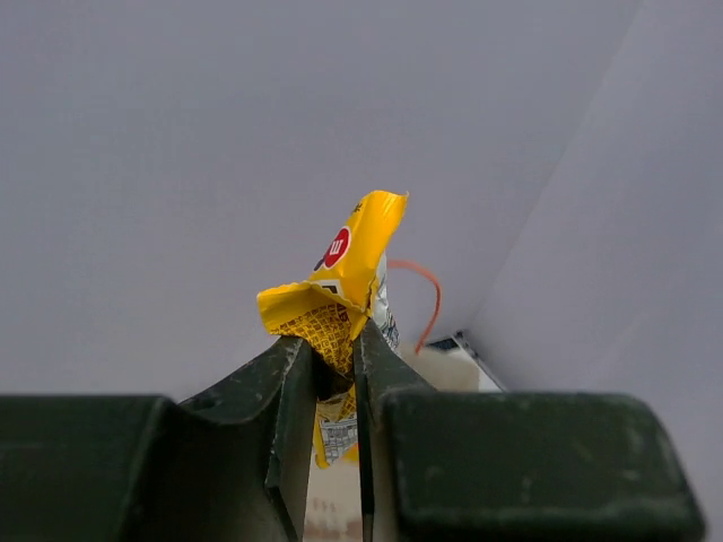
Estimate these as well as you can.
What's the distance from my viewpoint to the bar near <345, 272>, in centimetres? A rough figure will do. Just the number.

13

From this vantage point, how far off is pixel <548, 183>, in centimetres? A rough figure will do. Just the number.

74

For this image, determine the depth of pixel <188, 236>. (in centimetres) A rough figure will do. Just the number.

48

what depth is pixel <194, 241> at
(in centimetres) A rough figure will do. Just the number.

49

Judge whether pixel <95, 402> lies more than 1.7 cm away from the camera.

yep

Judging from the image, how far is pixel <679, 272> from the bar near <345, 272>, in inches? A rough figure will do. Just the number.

25

